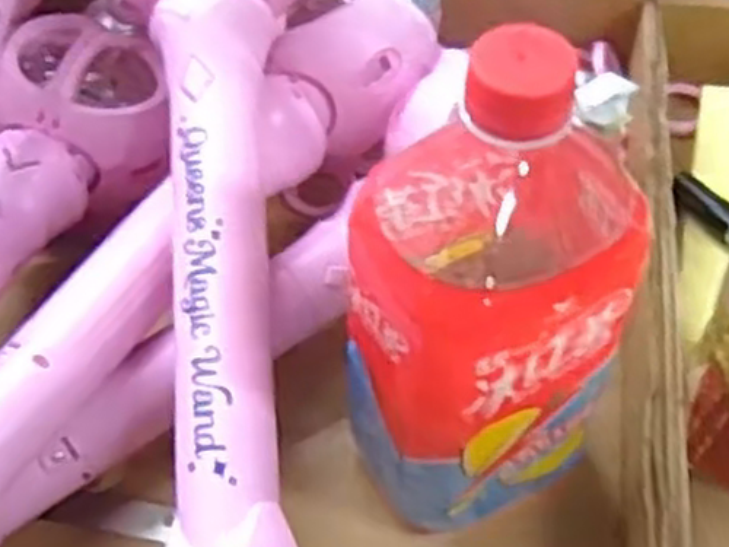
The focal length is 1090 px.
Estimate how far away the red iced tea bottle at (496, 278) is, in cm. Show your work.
Opposite edges: (564, 39), (400, 519)
True span ≈ 17.8 cm
Apparent span = √((564 − 400)² + (519 − 39)²) = 507 px
Distance = focal length × true span / apparent span = 1090 × 17.8 / 507 = 38.3 cm
